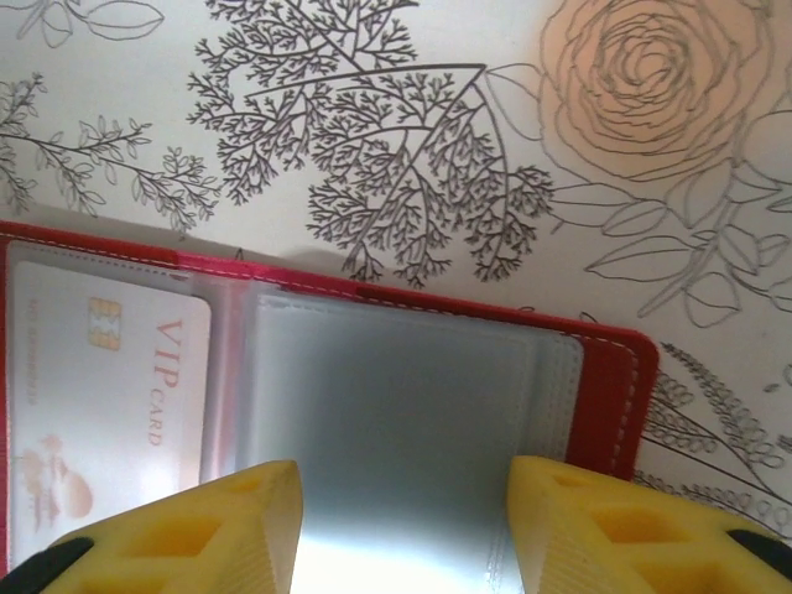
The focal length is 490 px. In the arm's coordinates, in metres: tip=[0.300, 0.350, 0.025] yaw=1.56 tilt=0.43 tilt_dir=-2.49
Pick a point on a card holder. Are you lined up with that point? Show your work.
Card holder: at (402, 396)
Spot straight below the gripper: (412, 469)
Offset right in the picture ≈ -0.001 m
Offset up in the picture ≈ 0.015 m
Picture right, in the arm's axes = (cos(yaw), sin(yaw)) = (cos(1.56), sin(1.56)) = (0.011, 1.000)
Picture up, in the arm's axes = (-sin(yaw), cos(yaw)) = (-1.000, 0.011)
Move = offset right × picture right + offset up × picture up = -0.001 × (0.011, 1.000) + 0.015 × (-1.000, 0.011) = (-0.015, -0.001) m
Target = tip + move = (0.300, 0.350) + (-0.015, -0.001) = (0.285, 0.349) m
Length of the move = √((-0.015)² + (-0.001)²) = 0.015 m
Lined up (within 0.02 m)? 0.015 < 0.02, so yes
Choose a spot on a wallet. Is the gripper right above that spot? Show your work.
Wallet: at (166, 371)
Spot straight below the gripper: (412, 469)
Offset right in the picture ≈ -0.055 m
Offset up in the picture ≈ 0.018 m
Picture right, in the arm's axes = (cos(yaw), sin(yaw)) = (cos(1.56), sin(1.56)) = (0.011, 1.000)
Picture up, in the arm's axes = (-sin(yaw), cos(yaw)) = (-1.000, 0.011)
Move = offset right × picture right + offset up × picture up = -0.055 × (0.011, 1.000) + 0.018 × (-1.000, 0.011) = (-0.019, -0.055) m
Target = tip + move = (0.300, 0.350) + (-0.019, -0.055) = (0.281, 0.295) m
Length of the move = √((-0.019)² + (-0.055)²) = 0.058 m
Lined up (within 0.02 m)? 0.058 ≥ 0.02, so no
